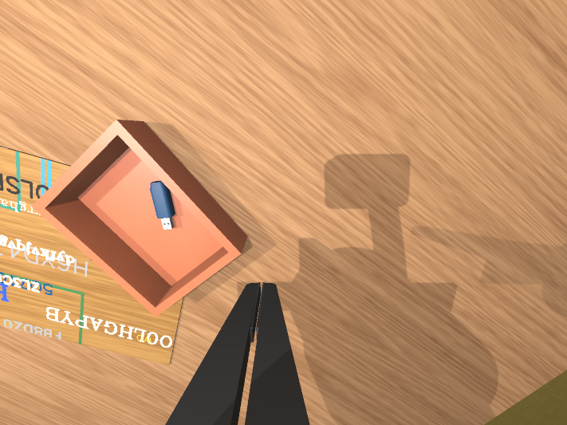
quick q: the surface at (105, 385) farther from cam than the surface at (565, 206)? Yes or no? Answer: Yes.
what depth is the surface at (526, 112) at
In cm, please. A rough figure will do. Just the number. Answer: 21
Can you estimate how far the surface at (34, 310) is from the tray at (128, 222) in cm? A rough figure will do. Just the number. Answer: 17
